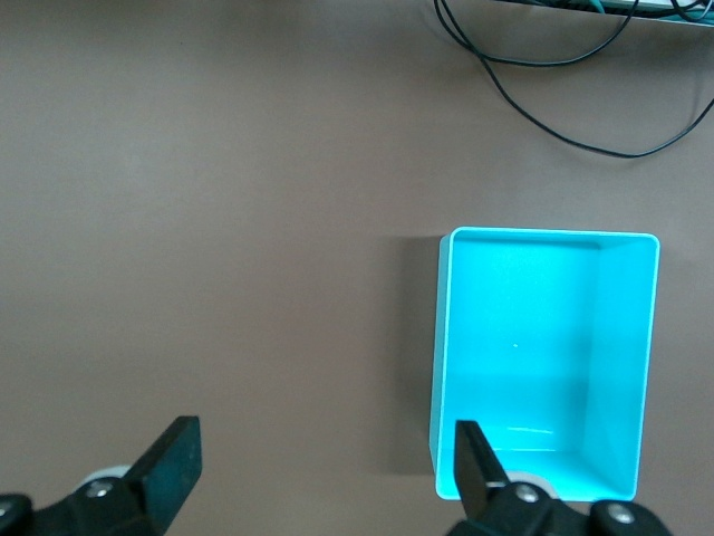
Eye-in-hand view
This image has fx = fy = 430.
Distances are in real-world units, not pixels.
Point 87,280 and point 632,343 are 70.0 centimetres apart.
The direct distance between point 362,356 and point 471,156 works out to 30.6 centimetres.
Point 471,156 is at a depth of 57.4 centimetres.
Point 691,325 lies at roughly 59.8 centimetres from the camera.
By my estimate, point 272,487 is 59.9 centimetres from the camera.
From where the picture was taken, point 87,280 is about 57.2 centimetres away.
